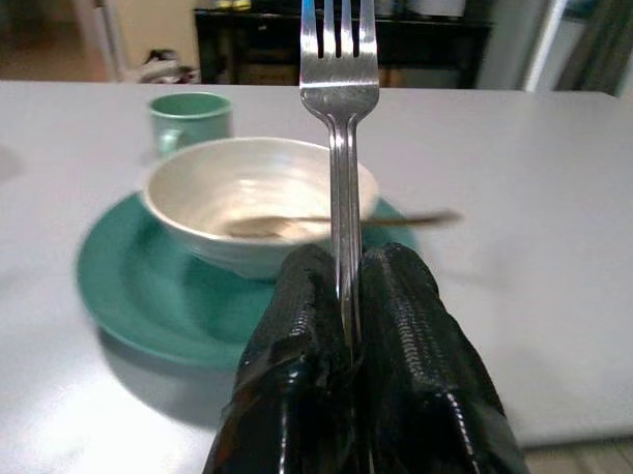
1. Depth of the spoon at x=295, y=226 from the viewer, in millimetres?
305 millimetres.
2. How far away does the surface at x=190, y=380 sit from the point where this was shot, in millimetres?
I'd say 236 millimetres.
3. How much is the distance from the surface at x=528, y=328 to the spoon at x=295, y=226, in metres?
Roughly 0.175 metres in a straight line.
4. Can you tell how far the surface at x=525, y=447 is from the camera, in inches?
8.8 inches from the camera.
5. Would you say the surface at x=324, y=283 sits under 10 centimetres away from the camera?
Yes.
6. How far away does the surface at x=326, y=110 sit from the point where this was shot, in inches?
It's 4.8 inches away.
